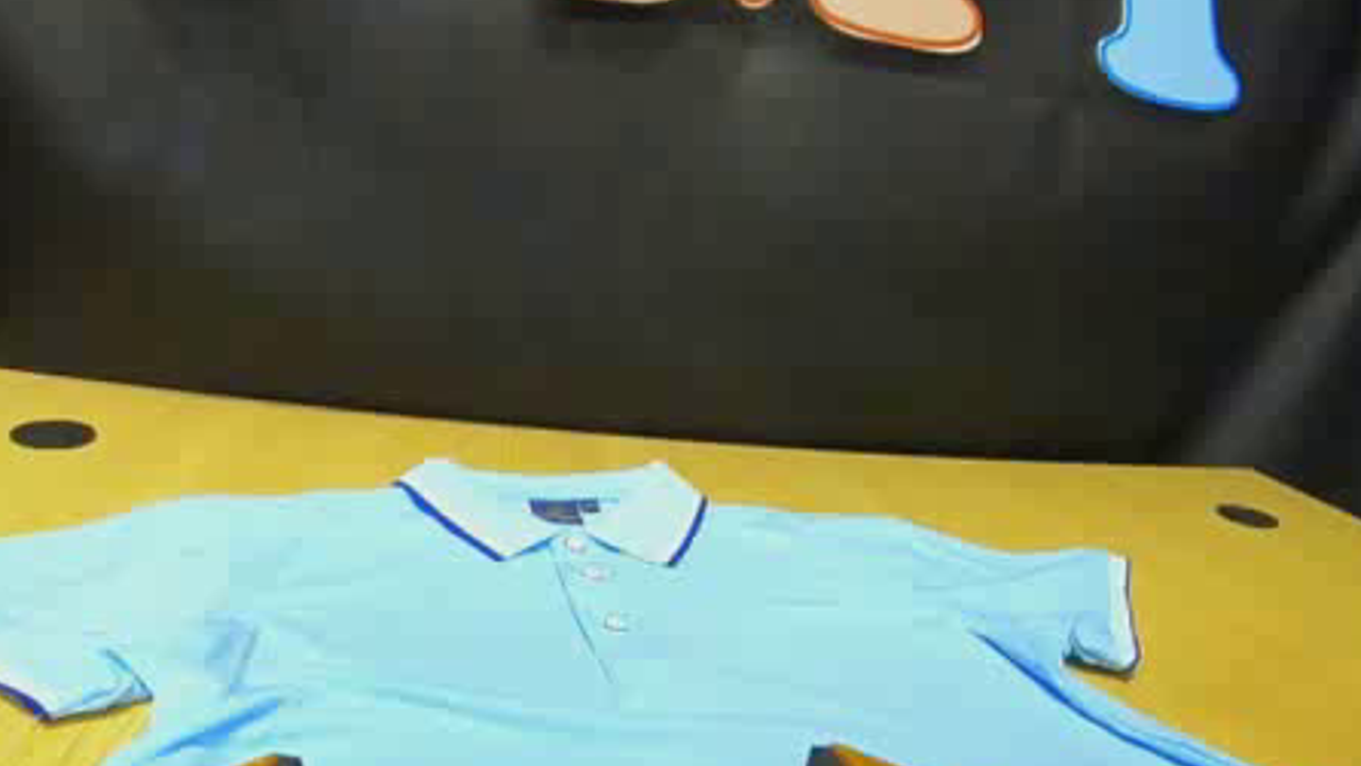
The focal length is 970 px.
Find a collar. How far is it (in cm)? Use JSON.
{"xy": [468, 498], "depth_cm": 49.9}
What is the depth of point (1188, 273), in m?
0.69
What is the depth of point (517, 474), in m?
0.55
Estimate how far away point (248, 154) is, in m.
0.61
